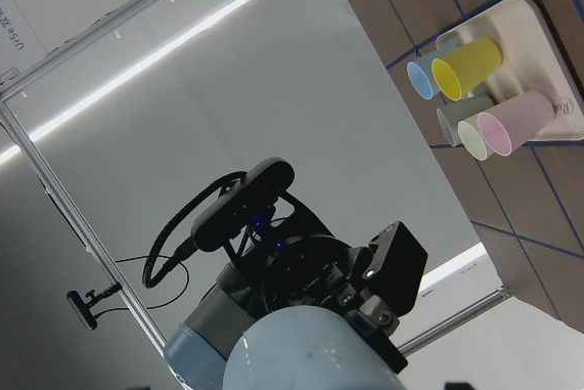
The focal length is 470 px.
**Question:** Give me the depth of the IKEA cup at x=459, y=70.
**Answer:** 0.736 m

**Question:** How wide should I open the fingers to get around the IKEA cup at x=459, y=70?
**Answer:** 0.065 m

